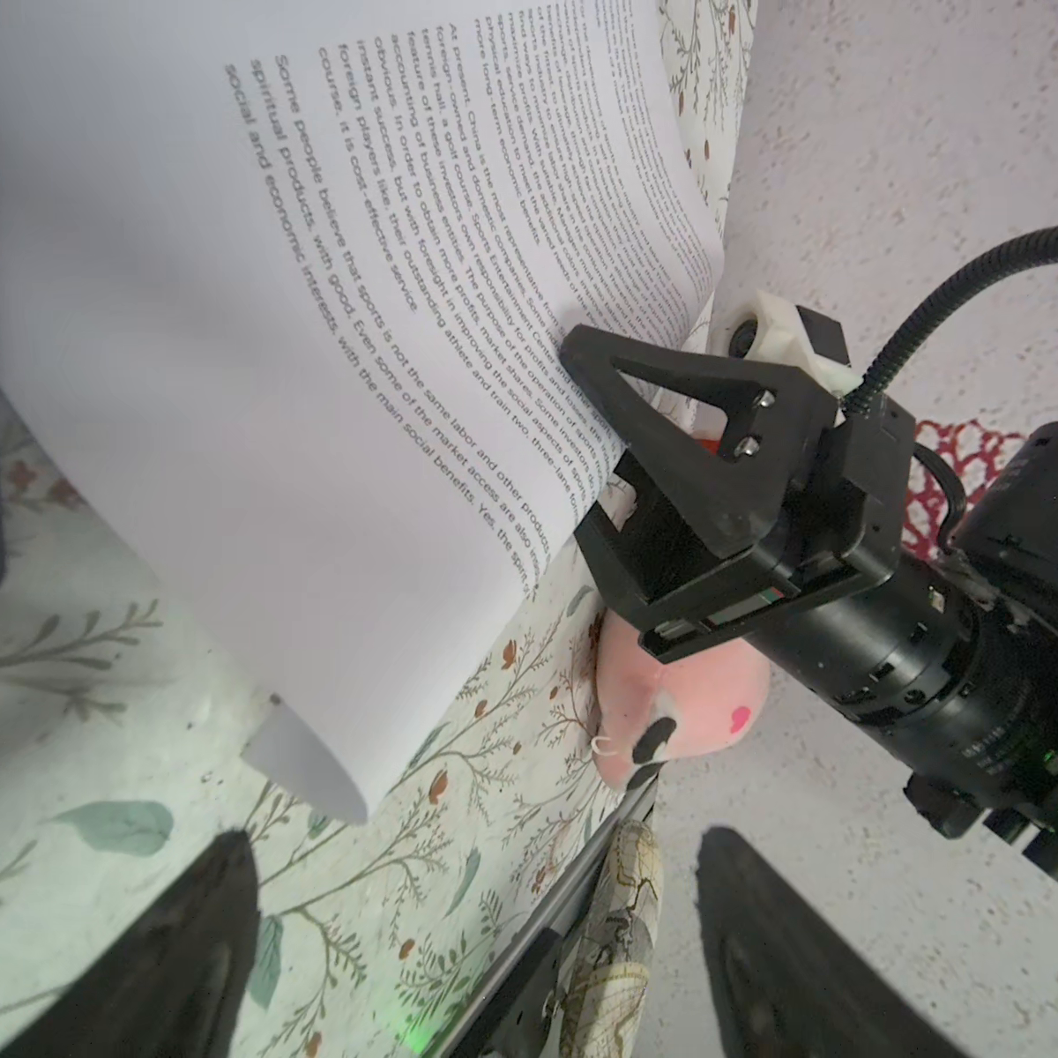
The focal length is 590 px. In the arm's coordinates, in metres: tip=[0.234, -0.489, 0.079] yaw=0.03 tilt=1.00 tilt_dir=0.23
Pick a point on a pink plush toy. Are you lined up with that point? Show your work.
Pink plush toy: at (676, 711)
Where the gripper would land if lowered vertically: (207, 714)
Error right in the picture ≈ 0.187 m
Error up in the picture ≈ -0.084 m
Picture right, in the arm's axes = (cos(yaw), sin(yaw)) = (cos(0.03), sin(0.03)) = (1.000, 0.030)
Picture up, in the arm's axes = (-sin(yaw), cos(yaw)) = (-0.030, 1.000)
Move = error right × picture right + error up × picture up = 0.187 × (1.000, 0.030) + (-0.084) × (-0.030, 1.000) = (0.190, -0.078) m
Goal = tip + move = (0.234, -0.489) + (0.190, -0.078) = (0.424, -0.567) m
Length of the move = √(0.190² + (-0.078)²) = 0.205 m
Lined up (within 0.02 m)? 0.205 ≥ 0.02, so no
